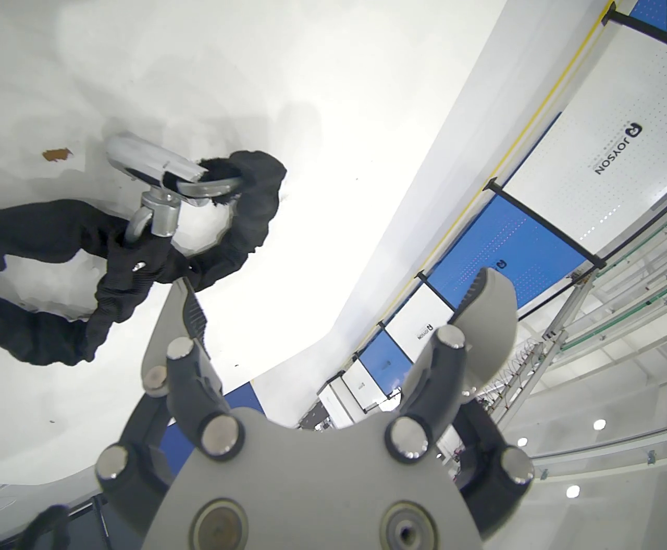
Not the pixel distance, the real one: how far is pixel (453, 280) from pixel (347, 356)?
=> 2.670 m
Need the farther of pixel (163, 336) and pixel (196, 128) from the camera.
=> Pixel (196, 128)
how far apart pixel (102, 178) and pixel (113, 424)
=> 0.386 m
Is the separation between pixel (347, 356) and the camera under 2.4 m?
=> No
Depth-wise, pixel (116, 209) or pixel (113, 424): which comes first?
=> Pixel (116, 209)
